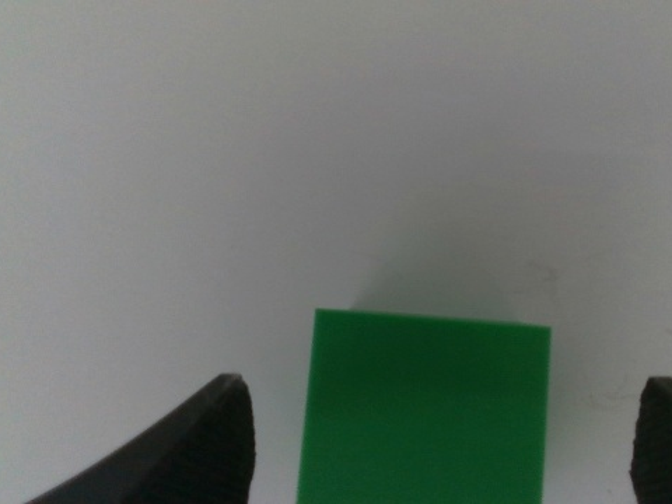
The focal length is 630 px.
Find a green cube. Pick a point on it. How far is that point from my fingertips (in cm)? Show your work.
Where the fingertips would meet: at (445, 420), depth ≈ 11.9 cm
Green cube: at (429, 406), depth ≈ 14.2 cm
Forward = object depth − fingertip depth = 14.2 − 11.9 = 2.3 cm
Right of the fingertips ≈ -0.2 cm
Down from the fingertips ≈ 0.3 cm
Distance = √(forward² + right² + down²) = √(2.3² + (-0.2)² + 0.3²) = 2.3 cm
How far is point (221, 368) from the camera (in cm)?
17.6
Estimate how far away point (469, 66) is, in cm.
18.0
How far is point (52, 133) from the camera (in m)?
0.18
